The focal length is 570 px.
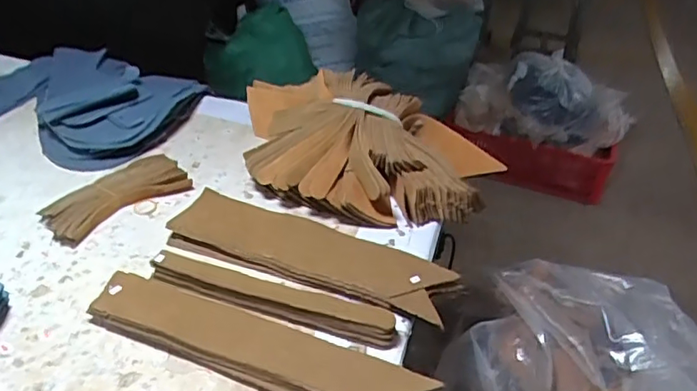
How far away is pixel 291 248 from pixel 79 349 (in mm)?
169

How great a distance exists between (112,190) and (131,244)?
6.2 cm

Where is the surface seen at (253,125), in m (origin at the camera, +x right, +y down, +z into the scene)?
(-0.111, -0.081, 0.667)

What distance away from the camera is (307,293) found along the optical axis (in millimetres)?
422

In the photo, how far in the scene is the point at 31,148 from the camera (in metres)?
0.603

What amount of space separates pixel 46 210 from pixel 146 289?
14.3 centimetres

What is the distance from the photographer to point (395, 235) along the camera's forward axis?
0.514 metres

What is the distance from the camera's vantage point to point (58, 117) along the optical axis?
0.582 metres

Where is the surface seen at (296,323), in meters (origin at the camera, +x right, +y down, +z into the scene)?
(-0.039, 0.096, 0.425)

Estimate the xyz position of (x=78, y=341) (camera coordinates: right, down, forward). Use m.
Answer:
(-0.191, 0.104, 0.405)

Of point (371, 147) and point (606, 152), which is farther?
point (606, 152)

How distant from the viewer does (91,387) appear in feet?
1.234

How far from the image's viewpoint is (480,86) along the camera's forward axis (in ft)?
6.700

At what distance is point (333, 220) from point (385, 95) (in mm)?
159

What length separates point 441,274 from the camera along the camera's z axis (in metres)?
0.464

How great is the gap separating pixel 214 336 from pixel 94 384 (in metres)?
0.083

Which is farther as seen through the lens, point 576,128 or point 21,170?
point 576,128

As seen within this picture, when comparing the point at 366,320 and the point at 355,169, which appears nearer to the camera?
the point at 366,320

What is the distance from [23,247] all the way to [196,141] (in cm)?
21.3

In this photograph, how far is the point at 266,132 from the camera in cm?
64.8

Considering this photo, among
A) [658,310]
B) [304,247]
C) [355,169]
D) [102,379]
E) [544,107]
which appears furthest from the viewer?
[544,107]

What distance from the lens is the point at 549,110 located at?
1.879 m

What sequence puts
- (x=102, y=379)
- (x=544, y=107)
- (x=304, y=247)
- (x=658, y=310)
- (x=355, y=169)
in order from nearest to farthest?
(x=102, y=379)
(x=304, y=247)
(x=355, y=169)
(x=658, y=310)
(x=544, y=107)
